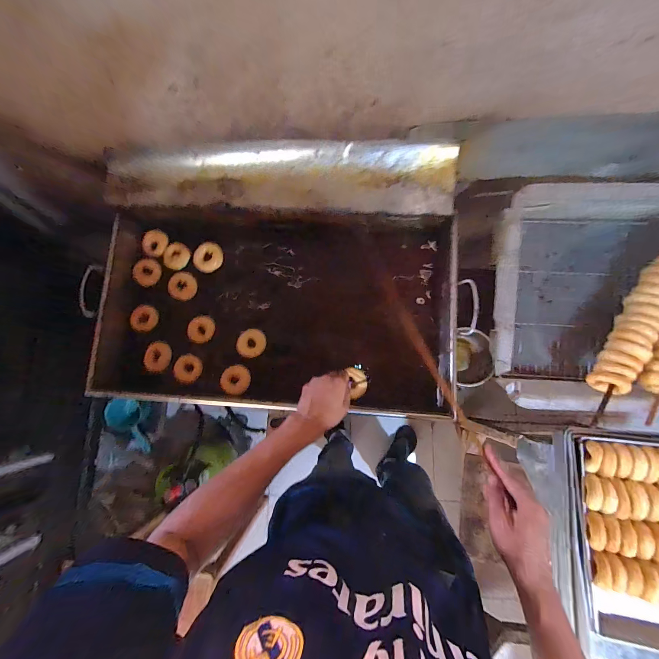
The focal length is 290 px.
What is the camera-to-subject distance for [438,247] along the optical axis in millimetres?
777

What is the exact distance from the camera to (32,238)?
849 mm

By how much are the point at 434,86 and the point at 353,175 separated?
0.740 feet

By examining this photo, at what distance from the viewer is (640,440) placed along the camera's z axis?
62.6 centimetres

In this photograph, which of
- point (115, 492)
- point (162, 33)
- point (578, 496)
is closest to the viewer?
point (162, 33)

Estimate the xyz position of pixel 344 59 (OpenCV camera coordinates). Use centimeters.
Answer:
(2.4, -44.8, 48.6)

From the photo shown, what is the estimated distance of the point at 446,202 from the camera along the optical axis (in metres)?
0.678

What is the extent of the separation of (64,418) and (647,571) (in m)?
1.427

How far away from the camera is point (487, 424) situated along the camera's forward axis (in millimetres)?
1222

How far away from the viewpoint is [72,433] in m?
0.870

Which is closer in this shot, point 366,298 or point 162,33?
point 162,33

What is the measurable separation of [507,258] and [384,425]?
102.7cm

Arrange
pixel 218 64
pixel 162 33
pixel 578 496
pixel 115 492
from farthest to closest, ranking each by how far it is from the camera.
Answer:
pixel 115 492
pixel 578 496
pixel 218 64
pixel 162 33

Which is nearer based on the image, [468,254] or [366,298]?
[366,298]

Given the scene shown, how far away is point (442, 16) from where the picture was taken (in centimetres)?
43.7

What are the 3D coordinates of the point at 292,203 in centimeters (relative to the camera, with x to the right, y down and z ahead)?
(-9.0, -31.1, 72.4)

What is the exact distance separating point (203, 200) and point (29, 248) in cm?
56.8

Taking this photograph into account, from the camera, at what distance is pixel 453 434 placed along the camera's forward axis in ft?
4.647

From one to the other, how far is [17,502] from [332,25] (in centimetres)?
123.8

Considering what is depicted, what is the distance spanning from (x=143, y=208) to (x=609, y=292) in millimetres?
1181

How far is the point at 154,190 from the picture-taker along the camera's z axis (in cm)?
73.8

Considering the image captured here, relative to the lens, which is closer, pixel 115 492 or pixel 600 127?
pixel 600 127

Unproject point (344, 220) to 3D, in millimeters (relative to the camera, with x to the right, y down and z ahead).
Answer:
(37, -267, 715)
